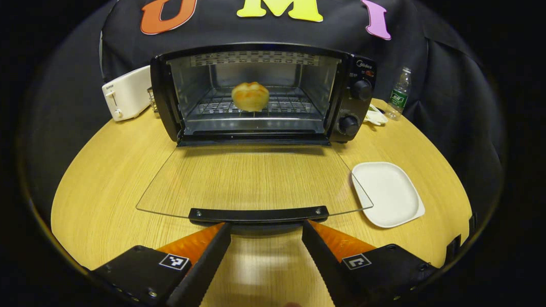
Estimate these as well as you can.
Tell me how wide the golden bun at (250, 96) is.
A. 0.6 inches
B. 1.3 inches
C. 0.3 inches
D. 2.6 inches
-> D
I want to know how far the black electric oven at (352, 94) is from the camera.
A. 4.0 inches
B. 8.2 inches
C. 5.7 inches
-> B
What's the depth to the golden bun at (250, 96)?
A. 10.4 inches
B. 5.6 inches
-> A
